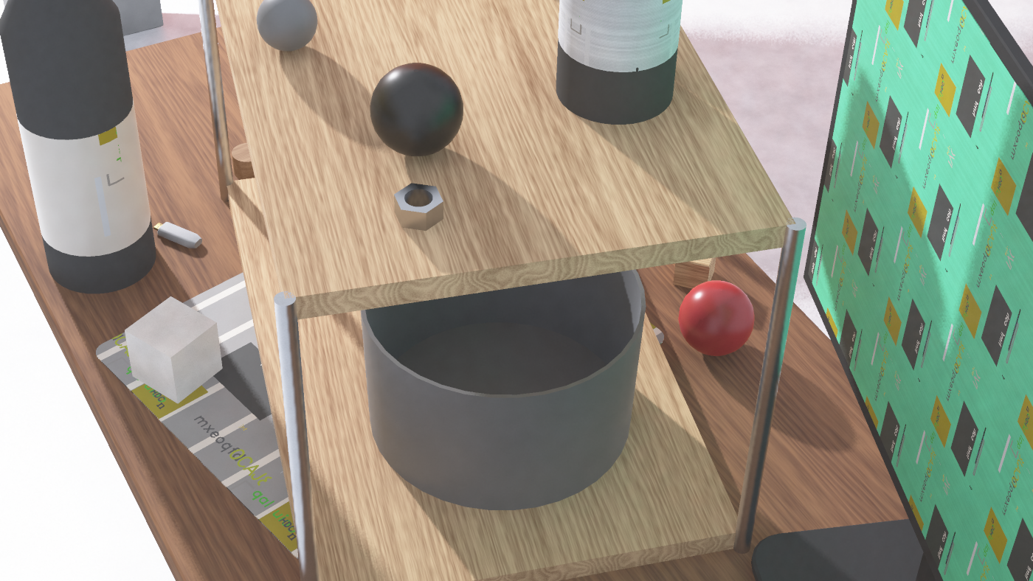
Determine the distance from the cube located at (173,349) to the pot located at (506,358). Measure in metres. 0.25 m
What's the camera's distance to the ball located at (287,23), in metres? 1.11 m
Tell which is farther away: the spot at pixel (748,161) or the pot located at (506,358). the pot located at (506,358)
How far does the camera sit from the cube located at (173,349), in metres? 1.28 m
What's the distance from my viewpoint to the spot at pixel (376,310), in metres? 1.25 m
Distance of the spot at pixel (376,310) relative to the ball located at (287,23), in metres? 0.24 m
